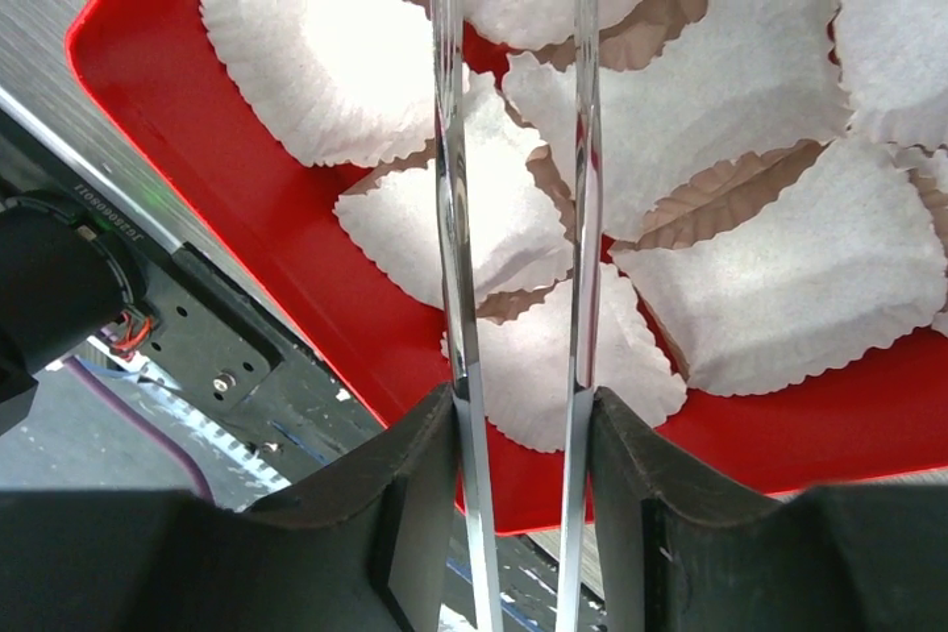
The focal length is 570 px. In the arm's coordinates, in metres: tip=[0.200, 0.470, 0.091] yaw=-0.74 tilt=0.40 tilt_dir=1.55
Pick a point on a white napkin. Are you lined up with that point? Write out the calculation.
White napkin: at (809, 286)
Going straight down, the gripper lands at: (567, 291)
Offset right in the image ~ 0.077 m
Offset up in the image ~ 0.006 m
Image right, in the arm's axes = (cos(yaw), sin(yaw)) = (cos(-0.74), sin(-0.74)) = (0.738, -0.674)
Image up, in the arm's axes = (-sin(yaw), cos(yaw)) = (0.674, 0.738)
Move = offset right * image right + offset up * image up = 0.077 * (0.738, -0.674) + 0.006 * (0.674, 0.738) = (0.061, -0.047) m
Target = tip + move = (0.200, 0.470) + (0.061, -0.047) = (0.261, 0.423) m
Length of the move = sqrt(0.061**2 + (-0.047)**2) = 0.077 m
Lined up (within 0.02 m)? 0.077 >= 0.02, so no
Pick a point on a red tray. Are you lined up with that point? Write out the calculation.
Red tray: at (944, 402)
Going straight down, the gripper lands at: (567, 291)
Offset right in the image ~ 0.112 m
Offset up in the image ~ -0.006 m
Image right, in the arm's axes = (cos(yaw), sin(yaw)) = (cos(-0.74), sin(-0.74)) = (0.738, -0.674)
Image up, in the arm's axes = (-sin(yaw), cos(yaw)) = (0.674, 0.738)
Move = offset right * image right + offset up * image up = 0.112 * (0.738, -0.674) + (-0.006) * (0.674, 0.738) = (0.079, -0.080) m
Target = tip + move = (0.200, 0.470) + (0.079, -0.080) = (0.279, 0.390) m
Length of the move = sqrt(0.079**2 + (-0.080)**2) = 0.112 m
Lined up (within 0.02 m)? 0.112 >= 0.02, so no
